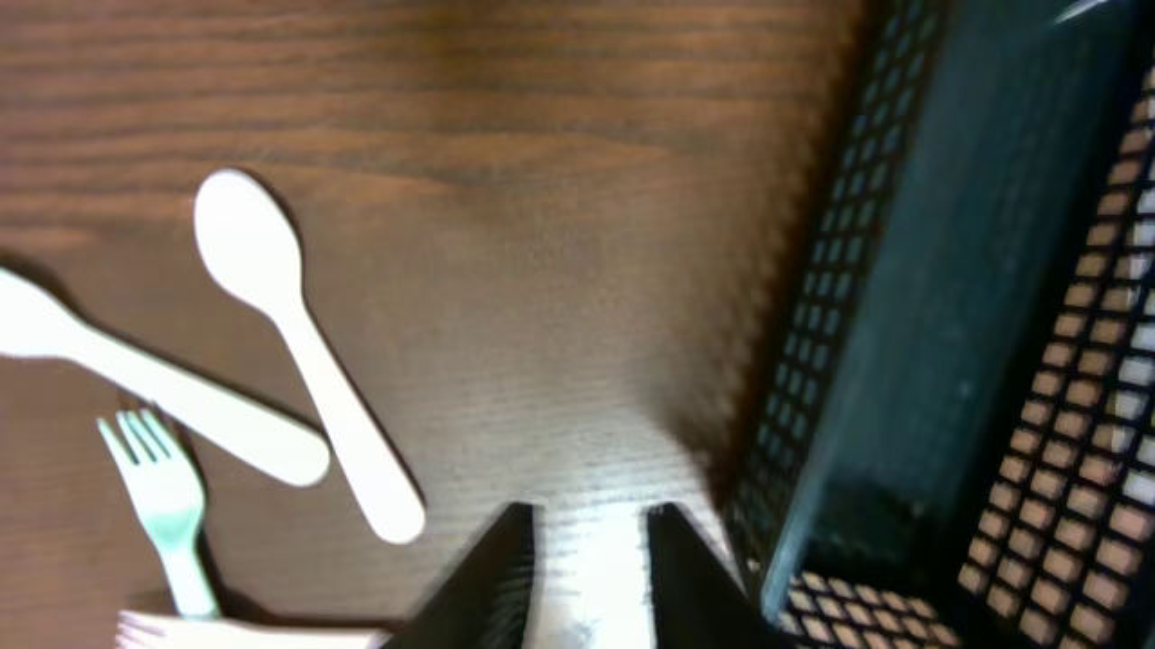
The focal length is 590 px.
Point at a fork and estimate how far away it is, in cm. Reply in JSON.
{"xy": [163, 480], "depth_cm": 22.9}
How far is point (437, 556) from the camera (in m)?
0.249
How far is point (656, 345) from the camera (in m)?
0.246
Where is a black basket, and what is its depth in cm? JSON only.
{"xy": [941, 505], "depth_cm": 26.2}
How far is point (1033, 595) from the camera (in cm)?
22.2
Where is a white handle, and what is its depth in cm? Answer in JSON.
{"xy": [387, 496], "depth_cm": 24.1}
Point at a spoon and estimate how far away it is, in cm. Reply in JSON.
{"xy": [246, 240], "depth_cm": 21.8}
